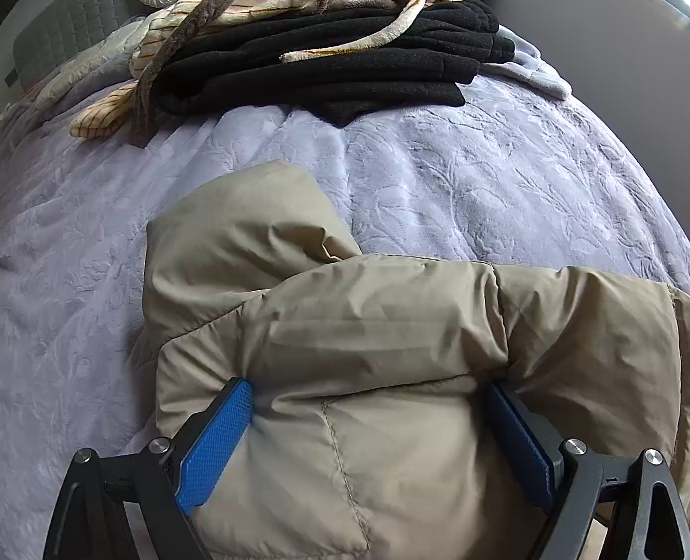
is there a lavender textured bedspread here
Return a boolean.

True

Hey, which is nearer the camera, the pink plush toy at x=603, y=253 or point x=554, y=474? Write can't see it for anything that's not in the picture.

can't see it

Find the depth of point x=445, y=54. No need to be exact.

Roughly 12 in.

